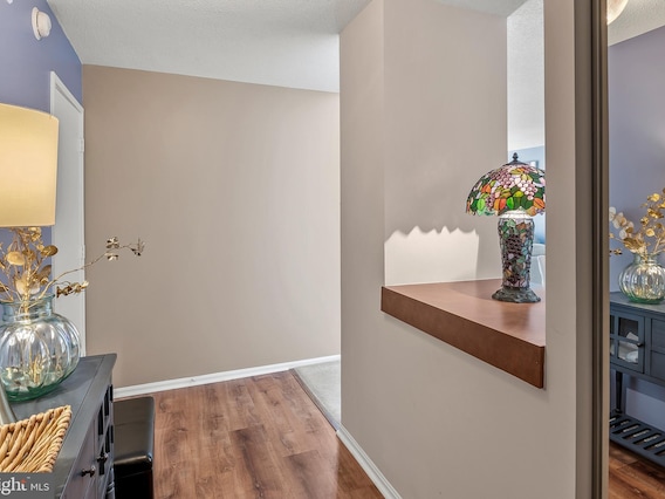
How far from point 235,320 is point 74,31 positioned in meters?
2.18

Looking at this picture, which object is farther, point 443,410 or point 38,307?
point 443,410

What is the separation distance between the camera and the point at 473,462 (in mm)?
1449

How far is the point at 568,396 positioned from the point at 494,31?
1.87 metres

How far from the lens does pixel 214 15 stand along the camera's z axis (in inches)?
93.2

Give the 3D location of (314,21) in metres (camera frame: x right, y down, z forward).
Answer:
(-0.10, -1.24, 2.42)

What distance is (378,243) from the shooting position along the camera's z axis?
210 cm

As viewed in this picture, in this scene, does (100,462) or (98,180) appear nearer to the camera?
(100,462)

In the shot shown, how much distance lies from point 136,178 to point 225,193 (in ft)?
2.08

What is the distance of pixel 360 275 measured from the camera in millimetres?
2330

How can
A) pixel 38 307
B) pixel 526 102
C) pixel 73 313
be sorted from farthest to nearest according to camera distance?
pixel 526 102
pixel 73 313
pixel 38 307

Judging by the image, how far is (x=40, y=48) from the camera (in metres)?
2.16

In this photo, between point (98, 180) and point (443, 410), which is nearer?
point (443, 410)

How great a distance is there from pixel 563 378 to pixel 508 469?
0.39 meters

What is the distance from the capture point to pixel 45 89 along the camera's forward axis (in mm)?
2220

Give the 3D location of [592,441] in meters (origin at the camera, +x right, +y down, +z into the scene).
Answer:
(0.63, 0.47, 1.05)

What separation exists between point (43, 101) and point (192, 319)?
1805 millimetres

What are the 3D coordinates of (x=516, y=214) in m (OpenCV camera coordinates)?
(0.69, -0.13, 1.64)

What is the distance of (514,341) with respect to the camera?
1226 mm

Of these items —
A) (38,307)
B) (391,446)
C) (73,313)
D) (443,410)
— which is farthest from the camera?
(73,313)

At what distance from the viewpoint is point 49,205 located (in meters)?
1.07

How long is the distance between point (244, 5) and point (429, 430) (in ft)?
7.13

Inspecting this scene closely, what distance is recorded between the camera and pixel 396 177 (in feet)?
6.68
